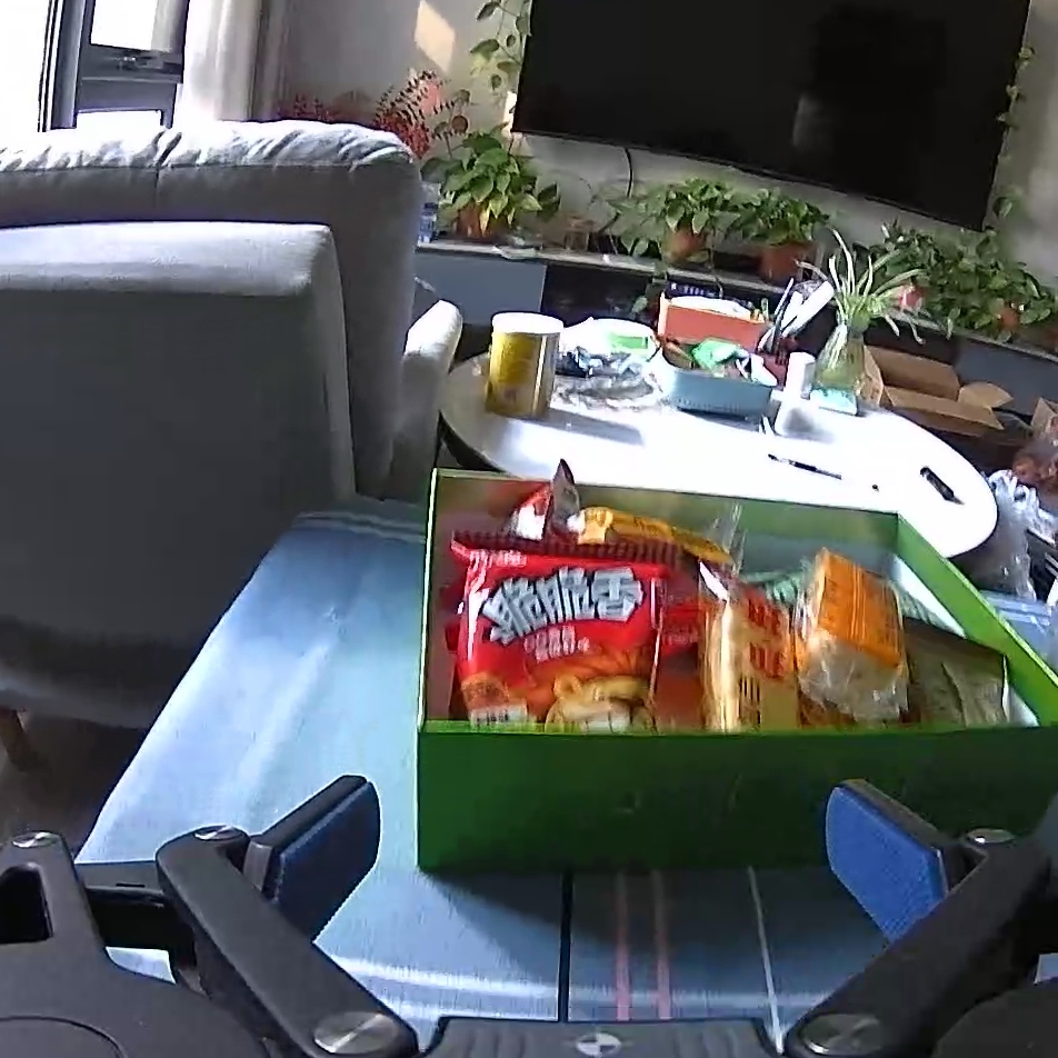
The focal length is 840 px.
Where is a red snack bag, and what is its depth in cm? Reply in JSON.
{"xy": [557, 631], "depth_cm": 30.7}
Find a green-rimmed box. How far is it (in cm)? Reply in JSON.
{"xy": [501, 797], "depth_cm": 27.1}
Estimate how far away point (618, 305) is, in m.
2.349
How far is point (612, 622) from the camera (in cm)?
31.0
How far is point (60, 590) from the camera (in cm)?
70.8
